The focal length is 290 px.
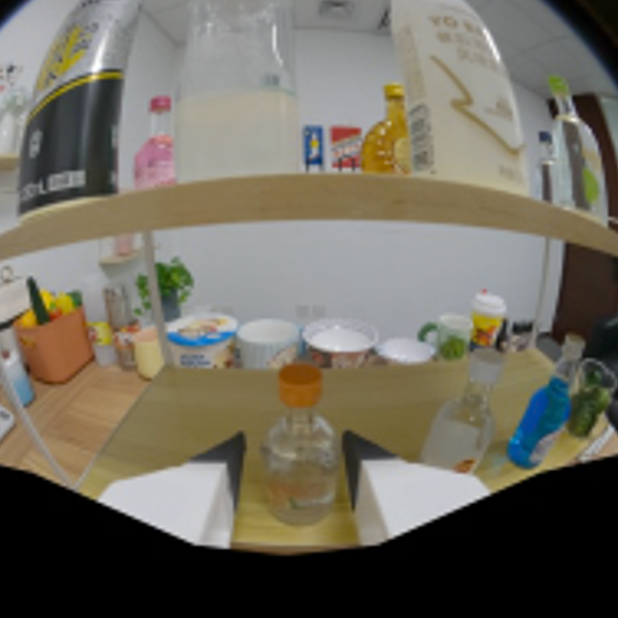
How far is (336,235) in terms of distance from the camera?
1.864 m

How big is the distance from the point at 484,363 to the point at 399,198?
0.095 metres

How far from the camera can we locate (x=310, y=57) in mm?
1425

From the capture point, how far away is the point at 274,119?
0.076 m

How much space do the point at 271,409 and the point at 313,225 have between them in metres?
1.727

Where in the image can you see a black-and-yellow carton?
[80, 100]

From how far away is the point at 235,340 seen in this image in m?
0.534

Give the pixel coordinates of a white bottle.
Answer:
(448,77)

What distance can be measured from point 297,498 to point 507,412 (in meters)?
0.208

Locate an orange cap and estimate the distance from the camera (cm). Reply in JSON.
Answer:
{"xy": [300, 386], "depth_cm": 10.8}

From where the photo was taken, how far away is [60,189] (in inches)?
2.73

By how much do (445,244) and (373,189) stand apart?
2.129 m

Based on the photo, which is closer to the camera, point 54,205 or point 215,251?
point 54,205

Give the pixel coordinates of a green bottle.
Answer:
[590, 396]

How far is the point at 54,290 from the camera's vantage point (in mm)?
761

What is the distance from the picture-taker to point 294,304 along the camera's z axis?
6.602 ft

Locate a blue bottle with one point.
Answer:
(544,419)

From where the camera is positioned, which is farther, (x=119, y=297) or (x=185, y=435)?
(x=119, y=297)

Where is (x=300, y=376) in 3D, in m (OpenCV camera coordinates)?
(-0.003, 0.027, 0.113)

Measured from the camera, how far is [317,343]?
543 millimetres

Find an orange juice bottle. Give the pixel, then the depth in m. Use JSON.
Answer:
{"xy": [389, 133], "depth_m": 0.170}

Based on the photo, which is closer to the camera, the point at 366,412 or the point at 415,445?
the point at 415,445

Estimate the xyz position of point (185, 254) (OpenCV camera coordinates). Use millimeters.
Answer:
(-864, -380, 1869)
